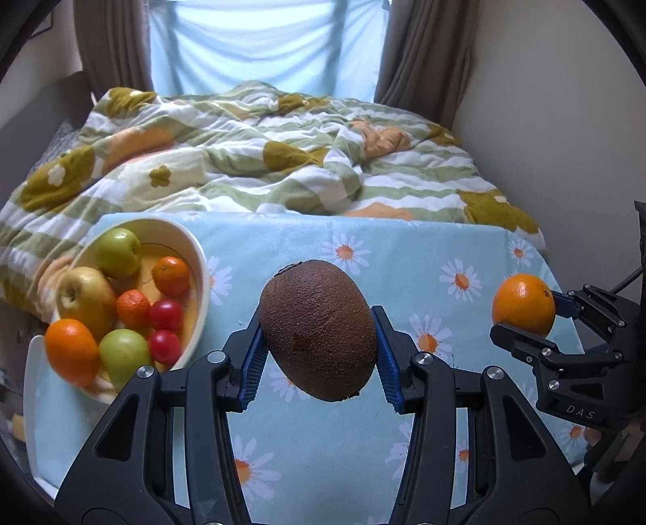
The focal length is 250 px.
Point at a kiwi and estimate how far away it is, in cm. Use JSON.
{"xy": [317, 323], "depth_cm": 9.1}
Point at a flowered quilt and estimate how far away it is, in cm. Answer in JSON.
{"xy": [254, 146], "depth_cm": 62.4}
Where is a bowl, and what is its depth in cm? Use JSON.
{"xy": [162, 238], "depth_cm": 23.4}
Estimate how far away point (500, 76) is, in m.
0.663
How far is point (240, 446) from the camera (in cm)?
14.3
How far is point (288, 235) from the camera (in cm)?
28.0
